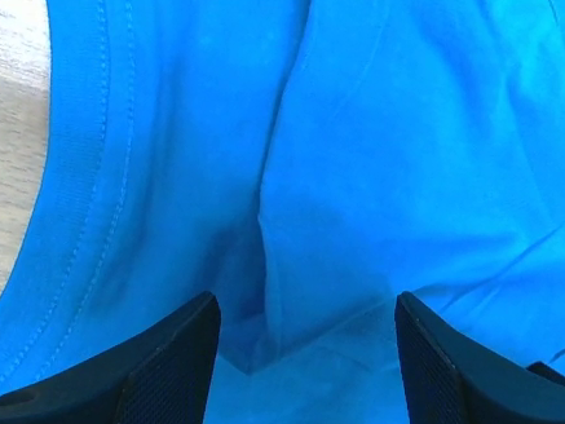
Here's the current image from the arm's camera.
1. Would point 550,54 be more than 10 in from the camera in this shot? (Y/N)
N
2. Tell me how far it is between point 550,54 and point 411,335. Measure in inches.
5.1 in
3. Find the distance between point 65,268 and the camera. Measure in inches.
6.2 in
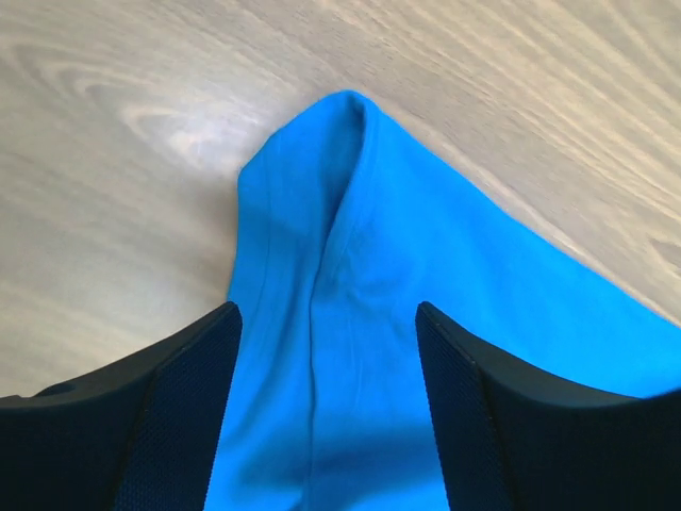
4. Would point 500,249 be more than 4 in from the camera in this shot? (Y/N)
Y
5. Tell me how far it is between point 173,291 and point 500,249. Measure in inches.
6.4 in
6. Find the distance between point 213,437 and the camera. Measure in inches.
4.7 in
